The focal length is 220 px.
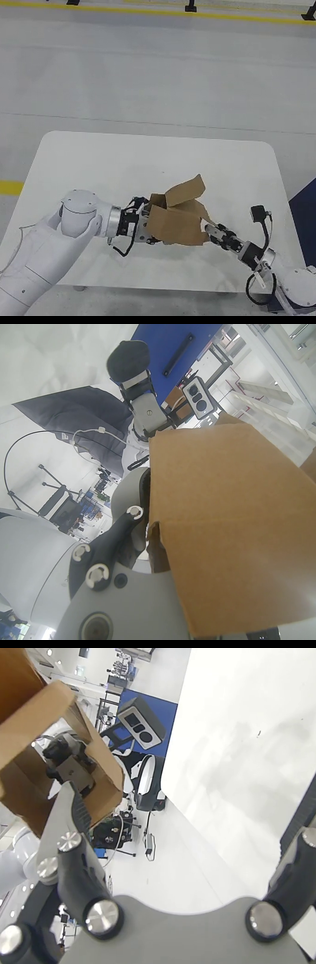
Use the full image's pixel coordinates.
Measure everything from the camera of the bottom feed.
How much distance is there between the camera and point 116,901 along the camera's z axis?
6.8 centimetres

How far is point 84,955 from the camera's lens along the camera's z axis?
0.191 feet

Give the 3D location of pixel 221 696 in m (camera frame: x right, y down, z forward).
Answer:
(0.141, -0.231, 0.437)

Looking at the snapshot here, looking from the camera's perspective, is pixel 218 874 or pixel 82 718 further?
pixel 218 874

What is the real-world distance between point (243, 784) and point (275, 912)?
302 mm

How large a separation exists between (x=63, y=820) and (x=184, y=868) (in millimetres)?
2222

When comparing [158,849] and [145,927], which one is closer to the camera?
[145,927]

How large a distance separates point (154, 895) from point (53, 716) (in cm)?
297.6

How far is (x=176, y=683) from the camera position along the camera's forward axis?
10.043ft

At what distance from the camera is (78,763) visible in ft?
0.702

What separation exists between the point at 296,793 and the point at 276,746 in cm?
7.2

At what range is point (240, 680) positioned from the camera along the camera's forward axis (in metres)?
0.377

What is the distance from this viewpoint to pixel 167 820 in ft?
9.348

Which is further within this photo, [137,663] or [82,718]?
[137,663]

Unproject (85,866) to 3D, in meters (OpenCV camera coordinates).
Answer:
(-0.024, 0.021, 0.082)

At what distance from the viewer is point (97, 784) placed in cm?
20.2

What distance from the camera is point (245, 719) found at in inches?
13.69
